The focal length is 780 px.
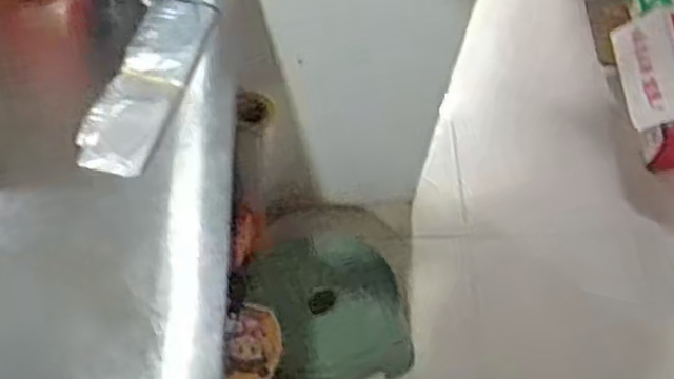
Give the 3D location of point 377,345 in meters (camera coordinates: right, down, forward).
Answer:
(0.070, 0.272, 1.400)

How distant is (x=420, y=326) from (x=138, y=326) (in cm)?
85.8

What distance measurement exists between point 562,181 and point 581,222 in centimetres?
9.8

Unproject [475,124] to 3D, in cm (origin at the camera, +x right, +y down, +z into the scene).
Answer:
(31.7, -15.1, 178.5)

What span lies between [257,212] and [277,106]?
0.23 metres

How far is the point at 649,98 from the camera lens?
1.62 metres

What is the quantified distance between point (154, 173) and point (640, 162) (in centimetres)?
127.6

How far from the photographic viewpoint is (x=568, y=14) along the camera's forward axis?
1701mm

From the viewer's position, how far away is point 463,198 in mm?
1612

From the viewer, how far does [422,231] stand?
1559 millimetres

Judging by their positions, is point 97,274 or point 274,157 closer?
point 97,274

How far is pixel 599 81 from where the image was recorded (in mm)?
1665

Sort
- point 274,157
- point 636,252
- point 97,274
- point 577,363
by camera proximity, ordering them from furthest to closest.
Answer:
point 636,252
point 577,363
point 274,157
point 97,274

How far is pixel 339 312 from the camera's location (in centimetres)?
136.4

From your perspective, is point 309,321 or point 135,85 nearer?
point 135,85

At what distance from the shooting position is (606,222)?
171.0cm

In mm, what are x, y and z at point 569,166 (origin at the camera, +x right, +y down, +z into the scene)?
(513, -53, 1734)

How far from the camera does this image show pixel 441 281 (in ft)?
5.00

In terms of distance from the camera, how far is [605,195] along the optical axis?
1697mm

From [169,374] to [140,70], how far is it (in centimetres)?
30.0

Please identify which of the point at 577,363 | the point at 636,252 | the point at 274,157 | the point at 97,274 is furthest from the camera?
the point at 636,252

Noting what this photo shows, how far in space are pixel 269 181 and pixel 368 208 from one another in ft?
0.73

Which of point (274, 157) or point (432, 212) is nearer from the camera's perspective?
point (274, 157)
